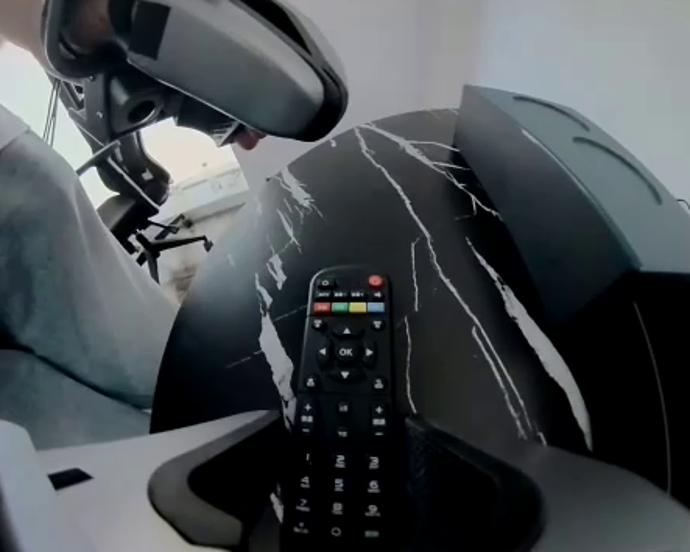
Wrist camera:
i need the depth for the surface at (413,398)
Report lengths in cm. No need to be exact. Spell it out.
Ten centimetres.
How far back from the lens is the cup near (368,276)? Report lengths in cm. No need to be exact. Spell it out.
No cup visible.
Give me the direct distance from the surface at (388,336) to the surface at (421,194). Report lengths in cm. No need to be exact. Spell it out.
Thirteen centimetres.
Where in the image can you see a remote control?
(340,421)
